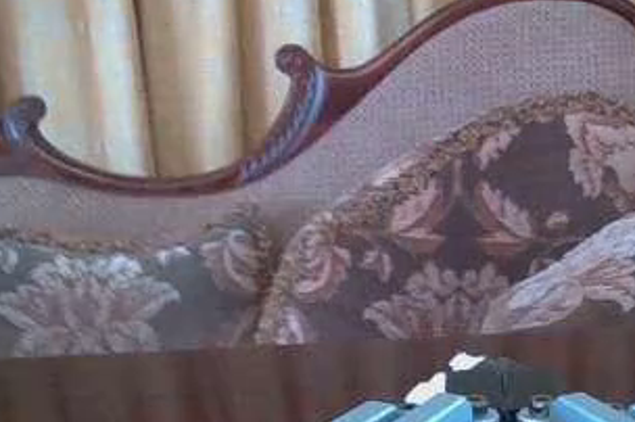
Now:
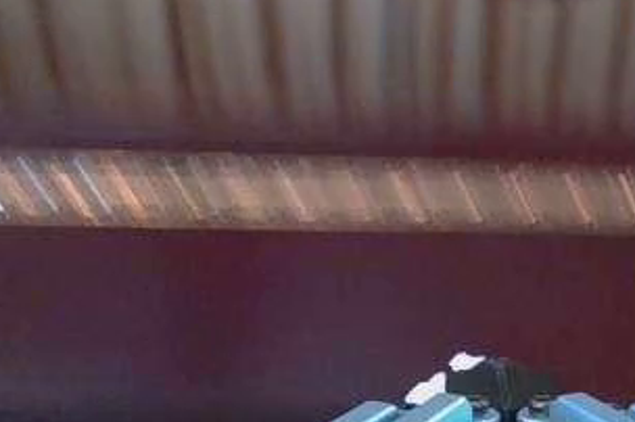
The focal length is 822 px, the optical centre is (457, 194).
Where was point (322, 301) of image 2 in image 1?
out of view
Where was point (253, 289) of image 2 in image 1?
out of view
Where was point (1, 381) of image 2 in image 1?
out of view
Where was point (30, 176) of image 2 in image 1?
out of view
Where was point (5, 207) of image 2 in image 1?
out of view
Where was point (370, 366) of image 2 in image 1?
out of view
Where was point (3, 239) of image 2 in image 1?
out of view
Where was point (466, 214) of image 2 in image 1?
out of view
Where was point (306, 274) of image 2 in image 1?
out of view
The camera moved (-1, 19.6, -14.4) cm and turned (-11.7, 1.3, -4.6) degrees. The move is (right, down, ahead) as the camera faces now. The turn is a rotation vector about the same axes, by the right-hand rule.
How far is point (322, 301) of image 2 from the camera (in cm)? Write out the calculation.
In image 1: out of view, so can't triangulate
Estimated depth ~ 34.5 cm
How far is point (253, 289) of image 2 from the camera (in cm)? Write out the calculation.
In image 1: out of view, so can't triangulate
Estimated depth ~ 34.1 cm
